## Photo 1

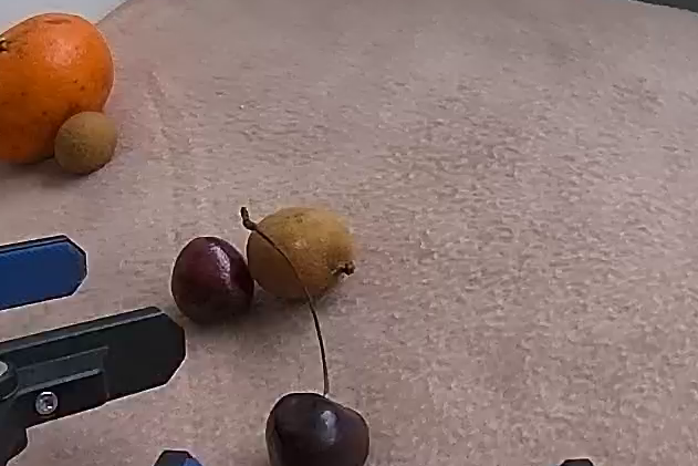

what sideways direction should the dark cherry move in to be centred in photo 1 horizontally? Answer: right
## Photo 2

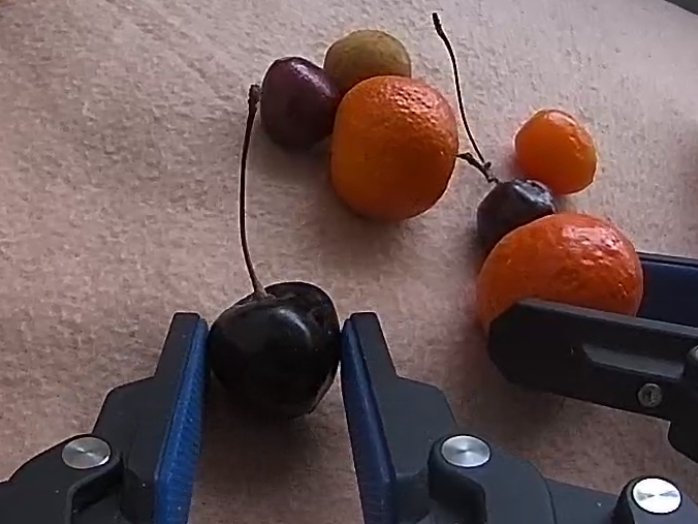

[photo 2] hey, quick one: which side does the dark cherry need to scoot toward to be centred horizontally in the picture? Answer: left
